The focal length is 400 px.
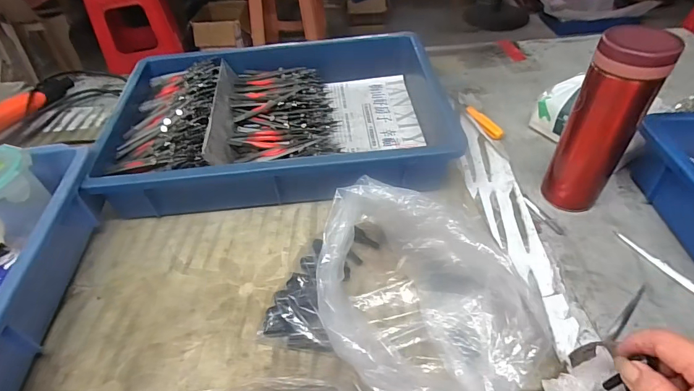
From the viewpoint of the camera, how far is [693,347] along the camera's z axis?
248 mm

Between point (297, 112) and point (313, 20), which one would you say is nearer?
point (297, 112)

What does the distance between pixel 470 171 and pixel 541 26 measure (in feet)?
7.322

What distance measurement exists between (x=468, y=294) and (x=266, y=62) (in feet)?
1.551

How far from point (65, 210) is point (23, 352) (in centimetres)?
13.4

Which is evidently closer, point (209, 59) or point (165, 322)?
point (165, 322)

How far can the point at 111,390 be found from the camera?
33.7cm

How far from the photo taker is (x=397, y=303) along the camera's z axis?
1.258ft

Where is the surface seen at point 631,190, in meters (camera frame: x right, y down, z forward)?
(0.334, -0.006, 0.479)

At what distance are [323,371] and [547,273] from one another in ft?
0.790

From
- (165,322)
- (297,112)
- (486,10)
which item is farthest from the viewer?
(486,10)

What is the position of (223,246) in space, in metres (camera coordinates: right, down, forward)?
(-0.141, 0.058, 0.444)

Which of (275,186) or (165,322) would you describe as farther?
(275,186)

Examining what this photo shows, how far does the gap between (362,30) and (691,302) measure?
2111 millimetres

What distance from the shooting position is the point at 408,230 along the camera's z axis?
375 mm

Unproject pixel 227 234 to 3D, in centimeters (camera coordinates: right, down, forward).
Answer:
(-14.1, 4.6, 45.7)

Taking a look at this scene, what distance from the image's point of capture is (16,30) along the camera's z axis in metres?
1.596

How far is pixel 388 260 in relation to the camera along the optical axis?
0.422 metres

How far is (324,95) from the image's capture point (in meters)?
0.628

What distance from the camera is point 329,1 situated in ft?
8.215

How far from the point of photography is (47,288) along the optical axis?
0.358 metres

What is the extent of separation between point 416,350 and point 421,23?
2355mm

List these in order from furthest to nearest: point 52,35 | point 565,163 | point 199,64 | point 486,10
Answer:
point 486,10 → point 52,35 → point 199,64 → point 565,163
